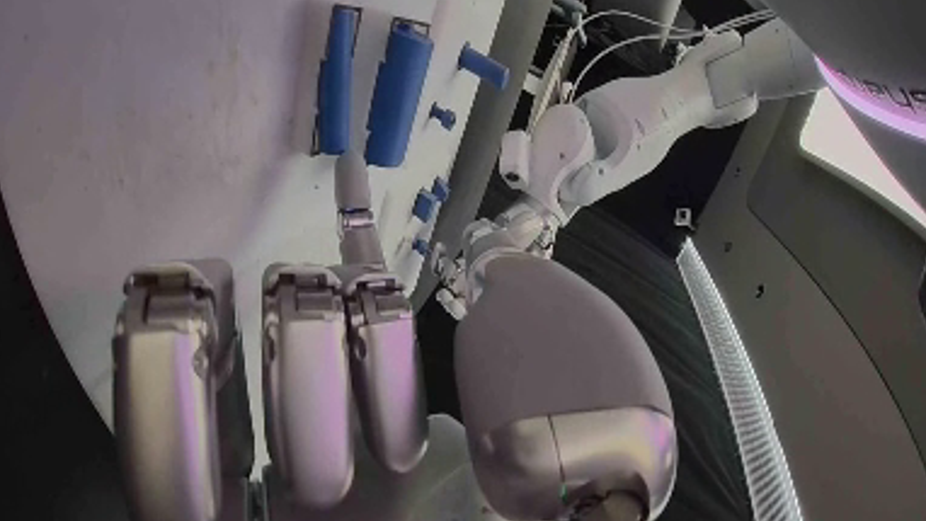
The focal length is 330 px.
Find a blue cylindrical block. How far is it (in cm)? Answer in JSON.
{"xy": [401, 73], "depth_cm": 15.2}
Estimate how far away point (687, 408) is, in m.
1.241
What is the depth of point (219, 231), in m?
0.121
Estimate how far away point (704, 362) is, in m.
1.552
